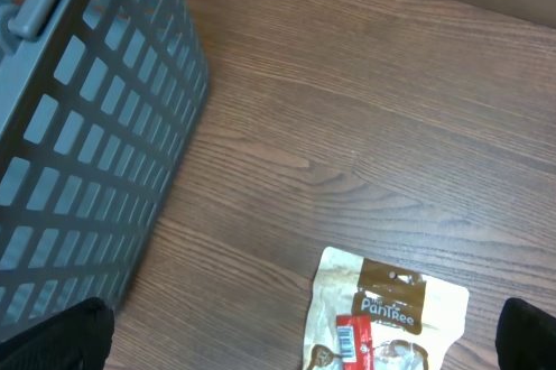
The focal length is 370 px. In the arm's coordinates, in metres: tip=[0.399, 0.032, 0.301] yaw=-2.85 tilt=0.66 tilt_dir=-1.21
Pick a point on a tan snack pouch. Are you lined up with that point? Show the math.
Tan snack pouch: at (388, 312)
Going straight down, the gripper lands at: (311, 279)
Gap right in the image ≈ 0.077 m
Gap up in the image ≈ -0.029 m
Image right, in the arm's axes = (cos(yaw), sin(yaw)) = (cos(-2.85), sin(-2.85)) = (-0.958, -0.287)
Image up, in the arm's axes = (-sin(yaw), cos(yaw)) = (0.287, -0.958)
Move = gap right × image right + gap up × image up = 0.077 × (-0.958, -0.287) + (-0.029) × (0.287, -0.958) = (-0.082, 0.006) m
Goal = tip + move = (0.399, 0.032) + (-0.082, 0.006) = (0.317, 0.038) m
Distance to move = √((-0.082)² + 0.006²) = 0.082 m
Lined up (within 0.02 m)? 0.082 ≥ 0.02, so no
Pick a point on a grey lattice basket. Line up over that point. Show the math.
Grey lattice basket: at (56, 177)
Going straight down, the gripper lands at: (311, 279)
Gap right in the image ≈ -0.150 m
Gap up in the image ≈ 0.064 m
Image right, in the arm's axes = (cos(yaw), sin(yaw)) = (cos(-2.85), sin(-2.85)) = (-0.958, -0.287)
Image up, in the arm's axes = (-sin(yaw), cos(yaw)) = (0.287, -0.958)
Move = gap right × image right + gap up × image up = -0.150 × (-0.958, -0.287) + 0.064 × (0.287, -0.958) = (0.162, -0.018) m
Goal = tip + move = (0.399, 0.032) + (0.162, -0.018) = (0.561, 0.014) m
Distance to move = √(0.162² + (-0.018)²) = 0.163 m
Lined up already (within 0.02 m)? 0.163 ≥ 0.02, so no
